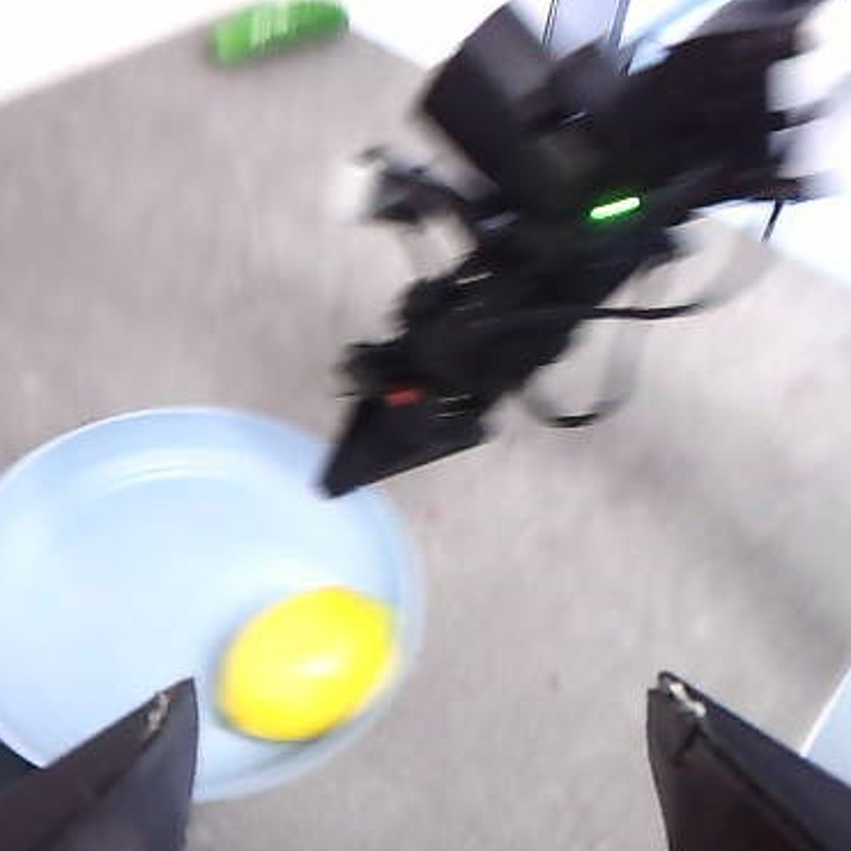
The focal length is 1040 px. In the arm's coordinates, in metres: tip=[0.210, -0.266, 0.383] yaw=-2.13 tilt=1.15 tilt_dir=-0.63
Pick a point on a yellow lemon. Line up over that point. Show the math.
Yellow lemon: at (304, 665)
Going straight down, the gripper lands: below the image
Error right in the image ≈ -0.017 m
Error up in the image ≈ 0.227 m
Image right, in the arm's axes = (cos(yaw), sin(yaw)) = (cos(-2.13), sin(-2.13)) = (-0.531, -0.848)
Image up, in the arm's axes = (-sin(yaw), cos(yaw)) = (0.848, -0.531)
Move = error right × image right + error up × image up = -0.017 × (-0.531, -0.848) + 0.227 × (0.848, -0.531) = (0.202, -0.106) m
Goal = tip + move = (0.210, -0.266) + (0.202, -0.106) = (0.412, -0.372) m
Length of the move = √(0.202² + (-0.106)²) = 0.228 m
Lined up already (within 0.02 m)? 0.228 ≥ 0.02, so no
